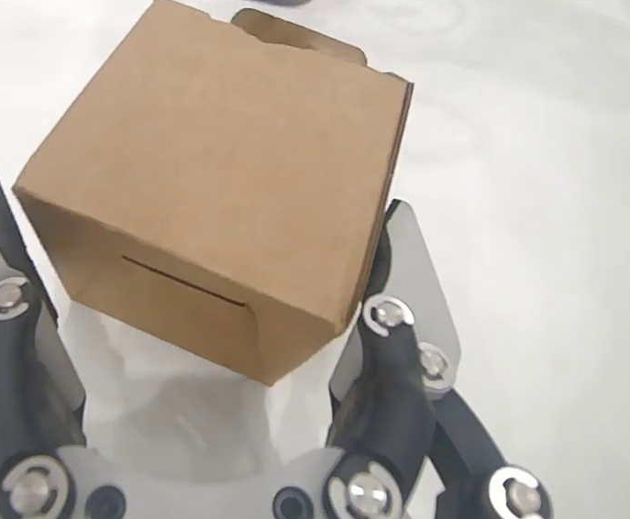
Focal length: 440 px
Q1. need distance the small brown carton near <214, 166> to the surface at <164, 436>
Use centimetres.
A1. 9.4

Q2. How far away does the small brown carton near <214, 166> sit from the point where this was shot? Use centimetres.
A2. 9.8

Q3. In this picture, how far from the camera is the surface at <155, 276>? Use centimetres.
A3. 10.1

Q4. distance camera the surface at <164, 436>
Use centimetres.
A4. 14.2

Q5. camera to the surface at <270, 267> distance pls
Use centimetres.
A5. 9.3

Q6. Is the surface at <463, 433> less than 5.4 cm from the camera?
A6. no

